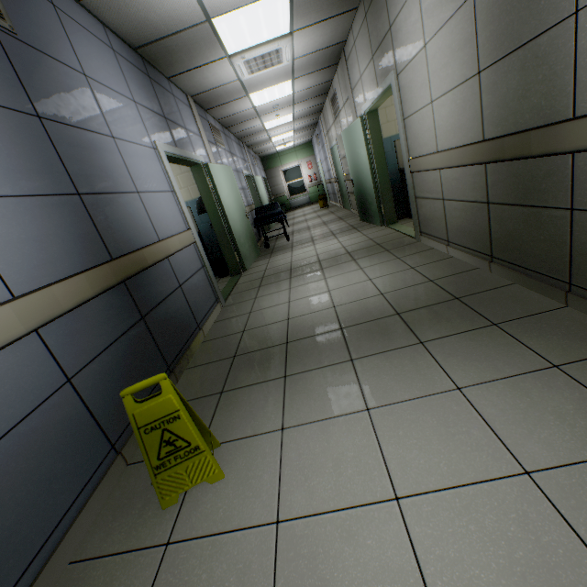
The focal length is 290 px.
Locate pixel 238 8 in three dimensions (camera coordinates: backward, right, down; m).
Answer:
(-3.43, -0.64, -3.32)

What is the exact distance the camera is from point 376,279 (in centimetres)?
342

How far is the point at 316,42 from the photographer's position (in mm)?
4848

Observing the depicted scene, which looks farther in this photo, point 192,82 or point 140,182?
point 192,82

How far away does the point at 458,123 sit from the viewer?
104 inches

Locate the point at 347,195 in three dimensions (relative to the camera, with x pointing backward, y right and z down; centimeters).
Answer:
(-955, 175, -318)

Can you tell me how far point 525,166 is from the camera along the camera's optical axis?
2018 mm

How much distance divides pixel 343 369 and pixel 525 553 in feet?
4.00

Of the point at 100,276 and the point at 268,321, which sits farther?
the point at 268,321

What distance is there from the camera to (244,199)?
8.19 meters

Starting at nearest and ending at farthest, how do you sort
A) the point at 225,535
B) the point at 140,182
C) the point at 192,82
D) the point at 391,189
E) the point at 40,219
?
the point at 225,535
the point at 40,219
the point at 140,182
the point at 192,82
the point at 391,189

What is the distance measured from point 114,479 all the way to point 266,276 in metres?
3.66

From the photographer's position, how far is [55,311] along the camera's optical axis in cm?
156

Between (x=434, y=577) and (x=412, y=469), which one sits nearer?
(x=434, y=577)

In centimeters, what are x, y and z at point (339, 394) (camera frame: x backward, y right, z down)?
(-182, 29, 63)

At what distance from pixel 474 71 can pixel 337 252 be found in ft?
10.1

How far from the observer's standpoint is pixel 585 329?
5.65 ft

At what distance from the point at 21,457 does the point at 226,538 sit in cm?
95

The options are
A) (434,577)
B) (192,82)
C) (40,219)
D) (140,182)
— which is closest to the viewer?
(434,577)

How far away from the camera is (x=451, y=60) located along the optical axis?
248 centimetres

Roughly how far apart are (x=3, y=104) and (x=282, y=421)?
241 cm

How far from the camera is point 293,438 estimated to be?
1605mm

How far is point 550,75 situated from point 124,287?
304 cm
